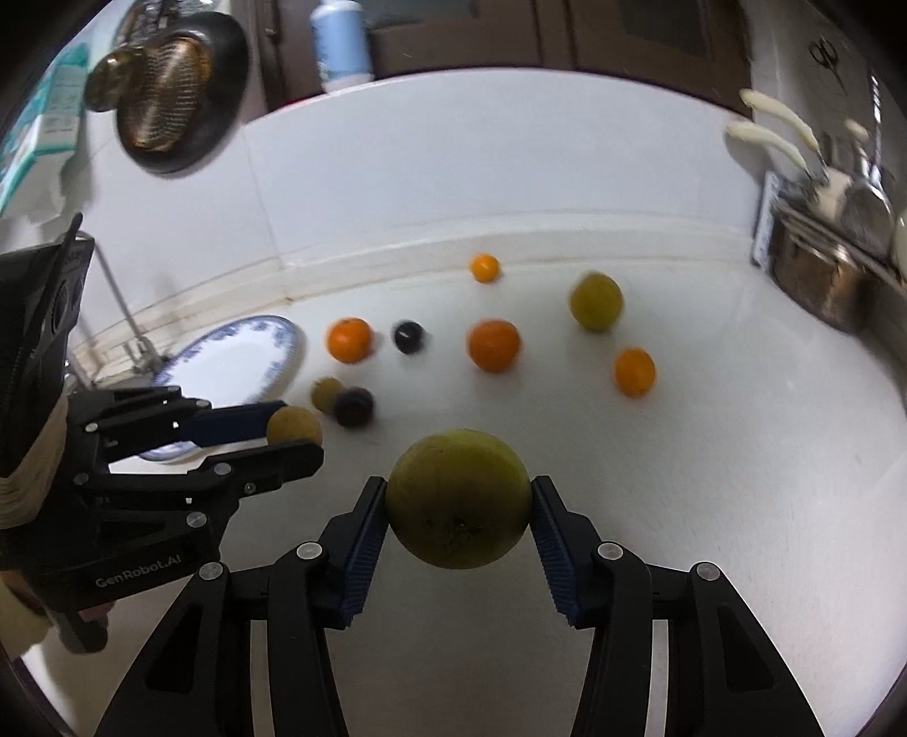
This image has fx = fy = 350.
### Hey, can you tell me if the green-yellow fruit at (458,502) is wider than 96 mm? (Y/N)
N

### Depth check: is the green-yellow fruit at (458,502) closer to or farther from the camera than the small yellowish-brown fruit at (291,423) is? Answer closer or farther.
closer

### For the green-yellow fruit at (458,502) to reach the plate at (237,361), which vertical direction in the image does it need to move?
up

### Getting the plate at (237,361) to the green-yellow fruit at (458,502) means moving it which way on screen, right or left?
right

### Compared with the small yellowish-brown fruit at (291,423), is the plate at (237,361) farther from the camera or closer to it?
farther

